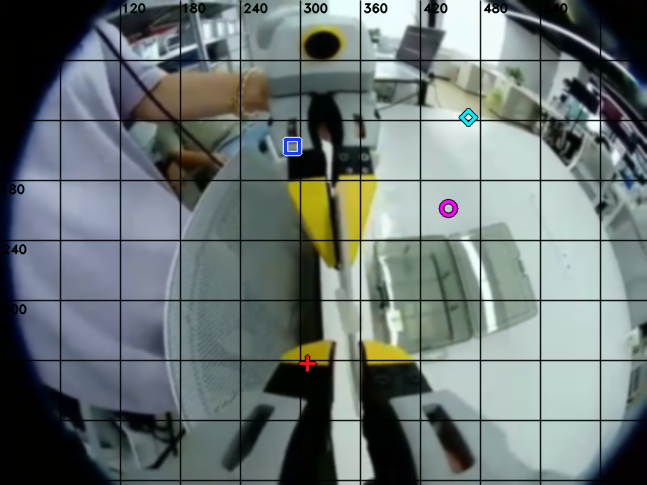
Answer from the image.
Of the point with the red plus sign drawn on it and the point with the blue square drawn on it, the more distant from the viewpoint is the point with the blue square drawn on it.
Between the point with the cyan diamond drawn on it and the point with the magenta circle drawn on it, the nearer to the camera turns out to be the point with the magenta circle drawn on it.
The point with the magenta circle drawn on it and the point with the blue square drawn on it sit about 370 mm from each other.
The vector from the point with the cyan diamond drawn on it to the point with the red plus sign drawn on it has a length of 992 mm.
